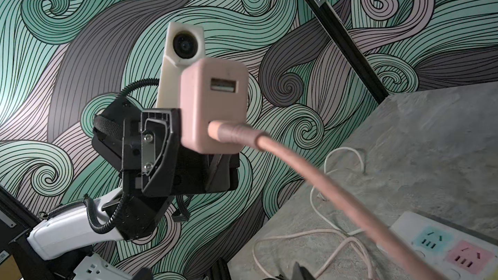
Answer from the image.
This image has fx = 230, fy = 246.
Still short of the plug @ <214, 109> after the jaws advance 2 cm straight ahead?
Answer:
yes
Could you work out how far sideways the hand has to go to line up with the plug @ <214, 109>? Reply in plain English.
Answer:
The arm's lateral step to align the jaws with the plug @ <214, 109> is 0.1 cm to the left.
Please tell me how far I should go up or down in the tool frame to center on the plug @ <214, 109>. Reply in plain English.
Answer:
Aligning the fingers with the plug @ <214, 109>, as seen in the wrist camera, takes a vertical move of 5.4 cm up.
